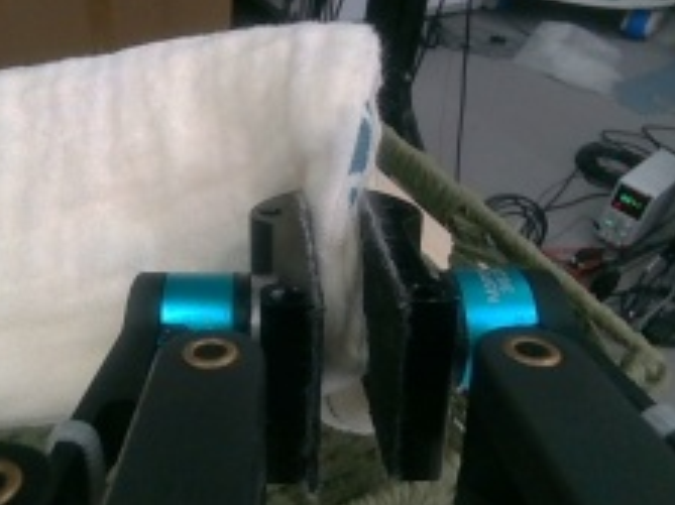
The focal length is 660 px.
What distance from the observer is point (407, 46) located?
124.6 centimetres

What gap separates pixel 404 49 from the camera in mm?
1248

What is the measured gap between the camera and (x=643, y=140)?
6.395 feet

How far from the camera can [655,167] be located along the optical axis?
4.934ft

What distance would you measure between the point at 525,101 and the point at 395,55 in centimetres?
94.0

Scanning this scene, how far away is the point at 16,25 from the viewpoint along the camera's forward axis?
4.993 ft

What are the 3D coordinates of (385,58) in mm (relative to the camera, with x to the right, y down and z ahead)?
(89, -369, 1253)

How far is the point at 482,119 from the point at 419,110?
0.18m

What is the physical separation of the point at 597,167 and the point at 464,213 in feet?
5.36

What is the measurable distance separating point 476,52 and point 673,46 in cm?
76.7

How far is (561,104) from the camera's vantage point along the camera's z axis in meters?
2.07

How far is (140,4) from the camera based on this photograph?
1653 millimetres

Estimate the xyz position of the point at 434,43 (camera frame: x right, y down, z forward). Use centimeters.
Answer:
(32.7, -71.9, 228.3)

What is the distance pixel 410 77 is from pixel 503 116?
30.05 inches

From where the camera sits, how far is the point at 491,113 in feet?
6.50

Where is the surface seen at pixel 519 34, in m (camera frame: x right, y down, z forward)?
(0.647, -0.788, 2.424)

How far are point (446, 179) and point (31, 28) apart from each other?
1.60m

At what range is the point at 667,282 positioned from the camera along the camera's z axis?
1428 millimetres
